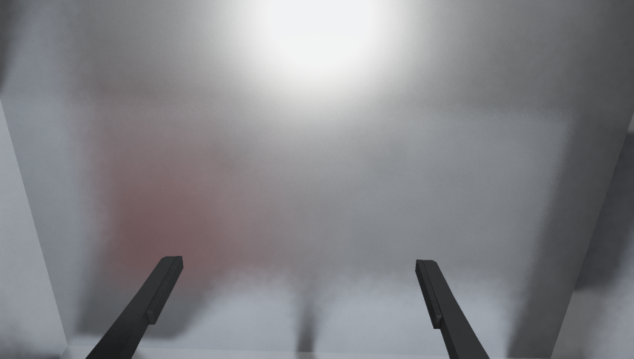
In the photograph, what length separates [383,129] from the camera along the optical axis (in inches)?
6.90

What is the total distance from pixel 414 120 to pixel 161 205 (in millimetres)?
112

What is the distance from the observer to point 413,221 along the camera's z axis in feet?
0.632

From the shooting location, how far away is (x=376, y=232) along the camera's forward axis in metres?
0.195

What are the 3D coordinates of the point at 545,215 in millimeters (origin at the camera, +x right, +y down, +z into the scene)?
(99, 15, 191)

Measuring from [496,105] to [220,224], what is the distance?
0.407 ft

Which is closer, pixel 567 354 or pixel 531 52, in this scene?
pixel 531 52

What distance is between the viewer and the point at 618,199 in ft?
0.587

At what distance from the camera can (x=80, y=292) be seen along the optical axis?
210 millimetres

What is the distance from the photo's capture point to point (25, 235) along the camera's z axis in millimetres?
189

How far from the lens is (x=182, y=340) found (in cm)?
22.2

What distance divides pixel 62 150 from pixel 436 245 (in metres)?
0.163

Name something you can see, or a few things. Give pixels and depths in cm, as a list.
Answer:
- bin (318,175): 18.4 cm

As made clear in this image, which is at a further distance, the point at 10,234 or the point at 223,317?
the point at 223,317

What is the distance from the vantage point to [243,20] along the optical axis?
159 millimetres

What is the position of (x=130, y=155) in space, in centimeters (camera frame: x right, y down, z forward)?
(-7.6, -1.0, 18.1)
